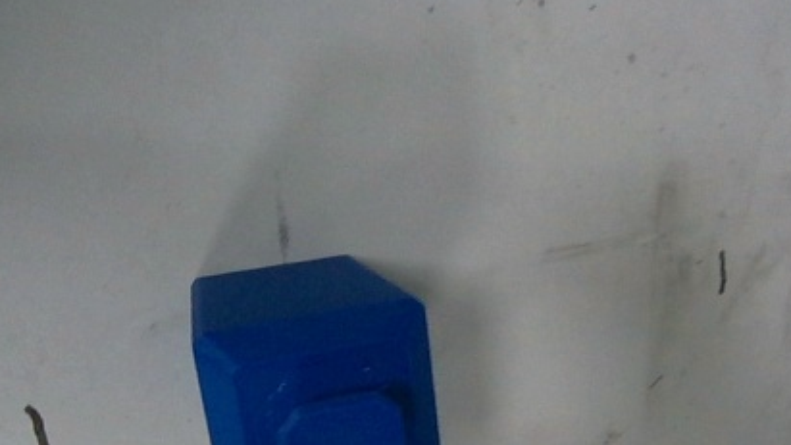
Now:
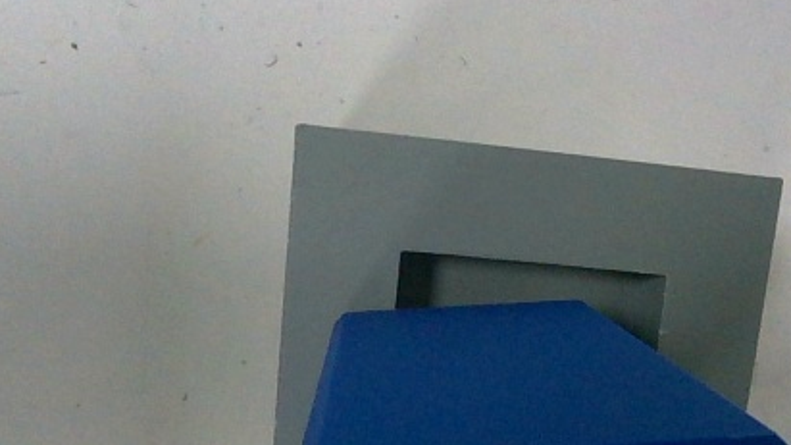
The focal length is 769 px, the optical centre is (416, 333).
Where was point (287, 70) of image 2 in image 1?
out of view
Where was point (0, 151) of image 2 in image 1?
out of view
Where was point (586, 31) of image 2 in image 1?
out of view
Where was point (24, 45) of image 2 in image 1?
out of view
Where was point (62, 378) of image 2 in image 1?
out of view
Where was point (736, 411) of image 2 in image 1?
on the gripper
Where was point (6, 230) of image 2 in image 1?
out of view
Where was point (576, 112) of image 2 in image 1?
out of view
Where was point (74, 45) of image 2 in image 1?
out of view
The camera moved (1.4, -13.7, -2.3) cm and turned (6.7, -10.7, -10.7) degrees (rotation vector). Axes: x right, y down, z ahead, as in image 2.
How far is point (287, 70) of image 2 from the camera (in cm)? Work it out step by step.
Same point in image 1: out of view, so can't triangulate
Estimated depth ≈ 20.7 cm
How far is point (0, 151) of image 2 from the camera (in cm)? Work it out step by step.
Same point in image 1: out of view, so can't triangulate
Estimated depth ≈ 20.0 cm
